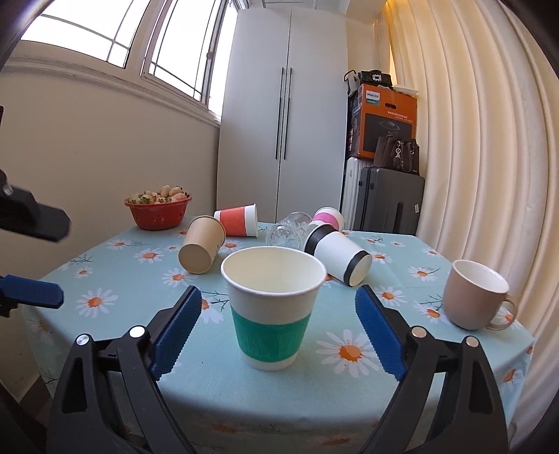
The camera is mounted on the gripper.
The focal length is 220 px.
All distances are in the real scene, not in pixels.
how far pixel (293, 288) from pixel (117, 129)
The straight-line distance between pixel (293, 288) and pixel (117, 129) is 86.2 centimetres.
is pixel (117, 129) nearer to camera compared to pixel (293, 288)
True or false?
False.
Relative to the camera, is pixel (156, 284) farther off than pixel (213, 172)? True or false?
False.
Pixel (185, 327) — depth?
The distance from the camera to pixel (185, 327) comes out to 8.8 centimetres.
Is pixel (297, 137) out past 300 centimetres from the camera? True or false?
False.
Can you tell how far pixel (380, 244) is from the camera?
Along the camera's viewing axis, pixel (380, 244) is 48.5 centimetres out.
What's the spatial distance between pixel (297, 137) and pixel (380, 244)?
The 3D distance between pixel (297, 137) and pixel (380, 244) comes to 130.5 centimetres.
